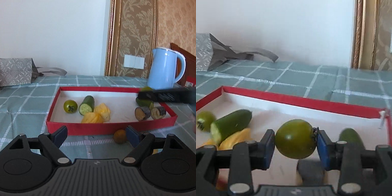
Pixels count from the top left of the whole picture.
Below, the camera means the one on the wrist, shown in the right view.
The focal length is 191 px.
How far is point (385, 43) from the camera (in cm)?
58.1
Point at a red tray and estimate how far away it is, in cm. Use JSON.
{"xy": [301, 100], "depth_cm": 32.3}
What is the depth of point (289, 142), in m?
0.128
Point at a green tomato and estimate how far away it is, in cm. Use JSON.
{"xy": [295, 142], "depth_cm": 12.7}
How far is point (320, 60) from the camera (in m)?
0.755
